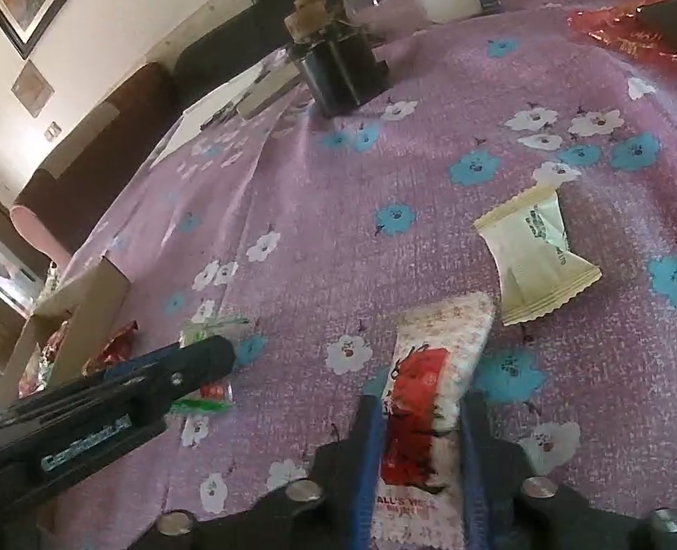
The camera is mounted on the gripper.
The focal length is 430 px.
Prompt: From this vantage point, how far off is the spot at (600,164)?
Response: ~6 inches

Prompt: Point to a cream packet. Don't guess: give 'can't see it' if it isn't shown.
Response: (538,253)

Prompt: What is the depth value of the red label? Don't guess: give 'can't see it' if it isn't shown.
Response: ~4 inches

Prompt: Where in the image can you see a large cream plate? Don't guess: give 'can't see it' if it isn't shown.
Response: can't see it

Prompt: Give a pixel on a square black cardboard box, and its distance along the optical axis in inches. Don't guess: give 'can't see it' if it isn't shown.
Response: can't see it

